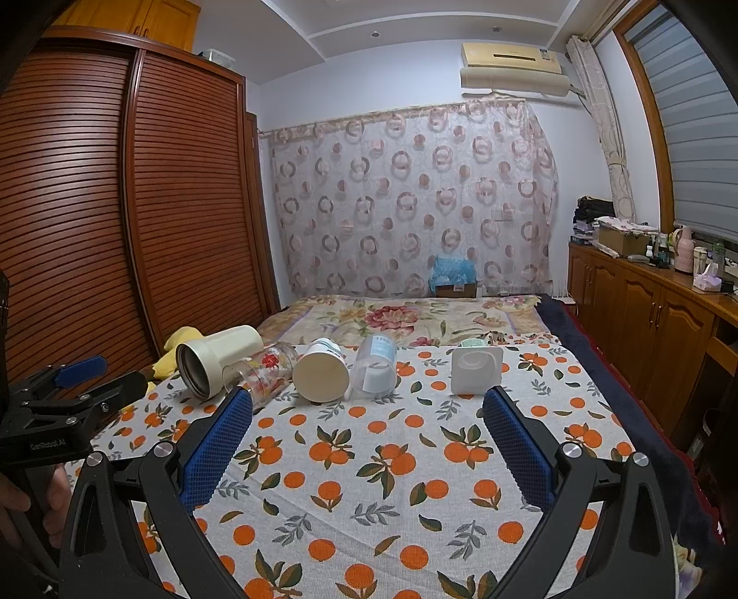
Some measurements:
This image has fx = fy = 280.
Work out whether point column 294, row 293 or point column 425, row 396 is the more distant one. Answer in JSON. Answer: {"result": "point column 294, row 293"}
I'd like the distance from the camera to point column 360, row 132. Measure in meters. Answer in JSON. Answer: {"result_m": 1.93}
Please determine whether point column 307, row 513 is closer to the camera than point column 365, row 116. Answer in JSON. Answer: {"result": true}
